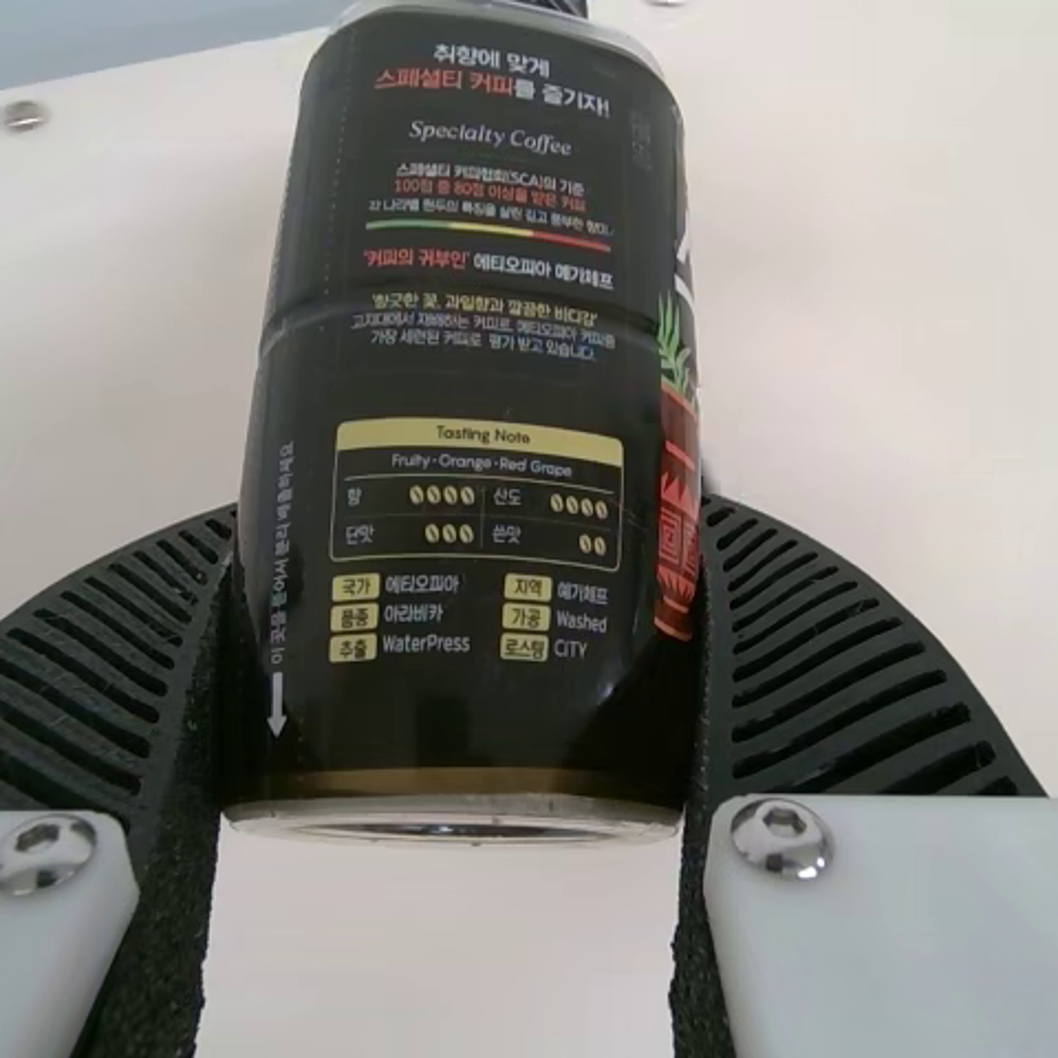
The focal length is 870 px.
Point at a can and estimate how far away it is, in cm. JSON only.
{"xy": [461, 662], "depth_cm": 8.7}
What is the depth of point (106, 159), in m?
0.317
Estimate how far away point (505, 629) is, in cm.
8.9
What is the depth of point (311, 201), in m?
0.101
